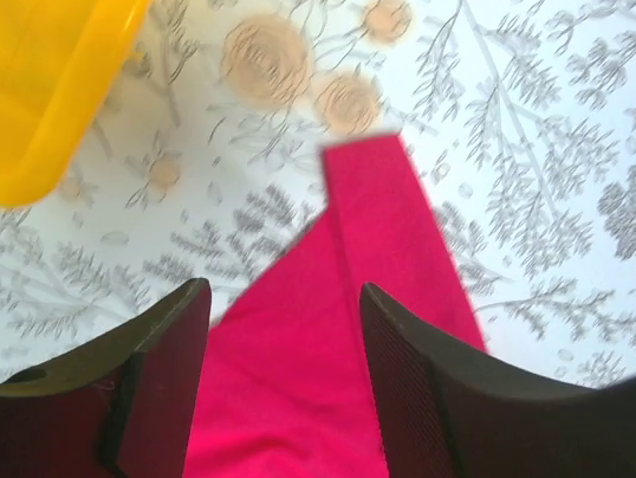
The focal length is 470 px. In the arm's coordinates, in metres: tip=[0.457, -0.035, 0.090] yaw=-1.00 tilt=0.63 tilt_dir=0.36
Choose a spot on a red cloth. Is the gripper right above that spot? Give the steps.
Red cloth: at (285, 441)
Spot straight below the gripper: (259, 232)
Offset right in the picture ≈ 0.014 m
Offset up in the picture ≈ -0.118 m
Picture right, in the arm's axes = (cos(yaw), sin(yaw)) = (cos(-1.00), sin(-1.00)) = (0.540, -0.841)
Picture up, in the arm's axes = (-sin(yaw), cos(yaw)) = (0.841, 0.540)
Move = offset right × picture right + offset up × picture up = 0.014 × (0.540, -0.841) + (-0.118) × (0.841, 0.540) = (-0.092, -0.075) m
Target = tip + move = (0.457, -0.035) + (-0.092, -0.075) = (0.365, -0.110) m
Distance to move = √((-0.092)² + (-0.075)²) = 0.119 m
Lined up (within 0.02 m)? 0.119 ≥ 0.02, so no
